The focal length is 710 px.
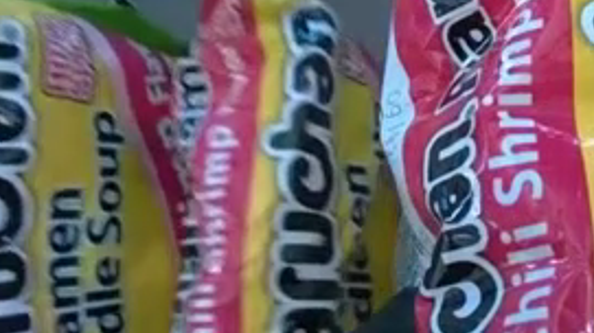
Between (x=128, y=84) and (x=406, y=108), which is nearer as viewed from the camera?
(x=406, y=108)

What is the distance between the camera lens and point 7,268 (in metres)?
0.138

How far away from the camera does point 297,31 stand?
122 mm

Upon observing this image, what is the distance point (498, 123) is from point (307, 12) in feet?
0.184

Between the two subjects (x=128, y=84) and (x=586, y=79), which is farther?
(x=128, y=84)

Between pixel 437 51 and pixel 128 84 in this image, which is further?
pixel 128 84

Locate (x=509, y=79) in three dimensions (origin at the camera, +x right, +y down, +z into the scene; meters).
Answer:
(0.024, -0.010, 0.077)

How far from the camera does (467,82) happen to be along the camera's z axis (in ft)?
0.273

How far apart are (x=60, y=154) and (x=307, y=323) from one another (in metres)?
0.063

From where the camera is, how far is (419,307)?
0.079 meters

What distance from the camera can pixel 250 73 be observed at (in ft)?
0.397

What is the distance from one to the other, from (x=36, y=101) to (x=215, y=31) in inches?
1.57

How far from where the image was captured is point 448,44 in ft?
0.290

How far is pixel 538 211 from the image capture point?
0.231 feet

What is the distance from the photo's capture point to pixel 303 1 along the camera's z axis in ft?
0.410

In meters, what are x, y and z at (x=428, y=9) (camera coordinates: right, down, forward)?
(0.017, -0.020, 0.092)

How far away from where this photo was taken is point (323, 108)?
0.392 ft

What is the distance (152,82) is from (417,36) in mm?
78

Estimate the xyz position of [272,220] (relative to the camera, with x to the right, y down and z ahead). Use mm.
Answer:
(-3, 8, 113)

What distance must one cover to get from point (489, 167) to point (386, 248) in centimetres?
5.3
